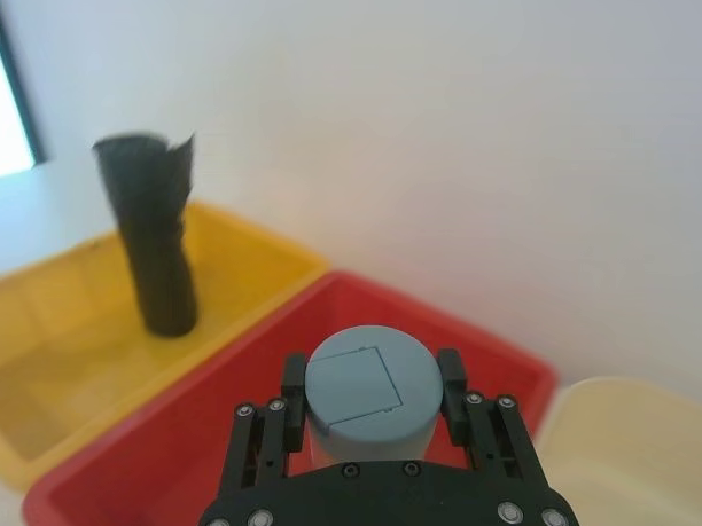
Is the surface at x=636, y=18 at a shallower depth than the surface at x=387, y=144? Reply YES or NO.
YES.

Tell me which of the surface at x=529, y=512 and the surface at x=39, y=146 is more distant from the lens. Reply in plain English.
Comparing the surface at x=39, y=146 and the surface at x=529, y=512, the more distant object is the surface at x=39, y=146.

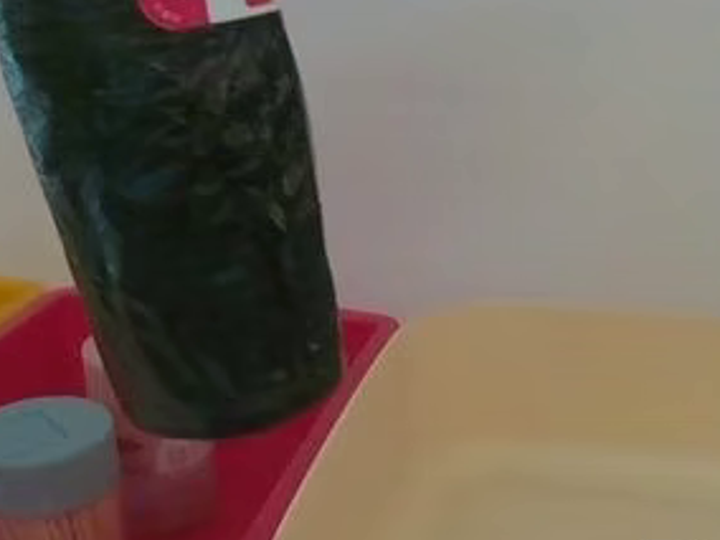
Tell me which of the surface at x=13, y=518 and the surface at x=358, y=480 is more distant from the lens. Reply in plain English.
Comparing the surface at x=358, y=480 and the surface at x=13, y=518, the more distant object is the surface at x=358, y=480.

